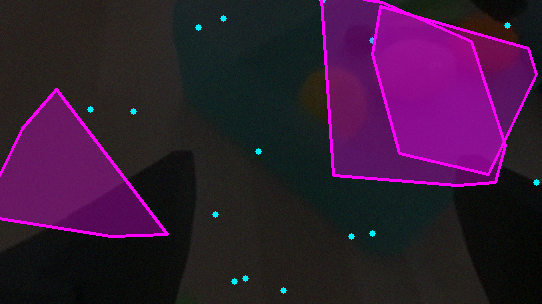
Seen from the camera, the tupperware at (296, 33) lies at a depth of 40.8 cm.
